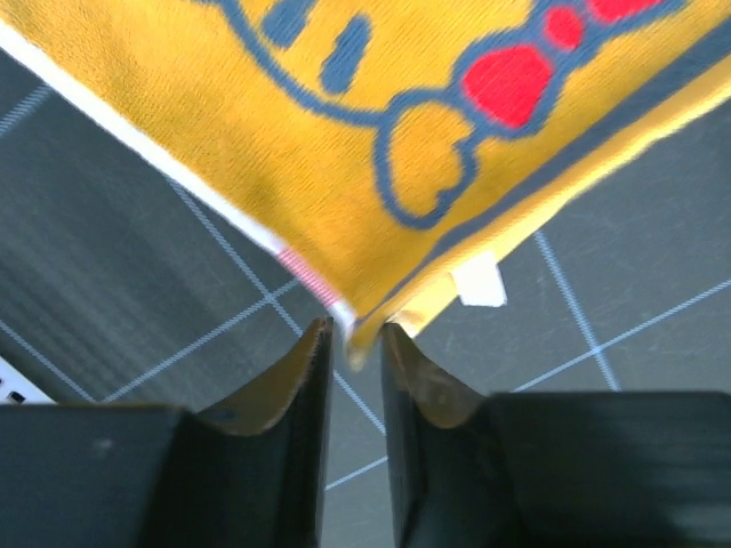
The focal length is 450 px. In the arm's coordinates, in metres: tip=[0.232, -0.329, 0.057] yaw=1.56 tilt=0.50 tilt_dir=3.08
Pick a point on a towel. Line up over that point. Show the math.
Towel: at (384, 142)
Going straight down, the gripper lands at: (354, 297)
Error right in the picture ≈ 0.010 m
Error up in the picture ≈ 0.058 m
Picture right, in the arm's axes = (cos(yaw), sin(yaw)) = (cos(1.56), sin(1.56)) = (0.011, 1.000)
Picture up, in the arm's axes = (-sin(yaw), cos(yaw)) = (-1.000, 0.011)
Move = error right × picture right + error up × picture up = 0.010 × (0.011, 1.000) + 0.058 × (-1.000, 0.011) = (-0.058, 0.011) m
Goal = tip + move = (0.232, -0.329) + (-0.058, 0.011) = (0.174, -0.318) m
Length of the move = √((-0.058)² + 0.011²) = 0.059 m
Lined up already (within 0.02 m)? 0.059 ≥ 0.02, so no
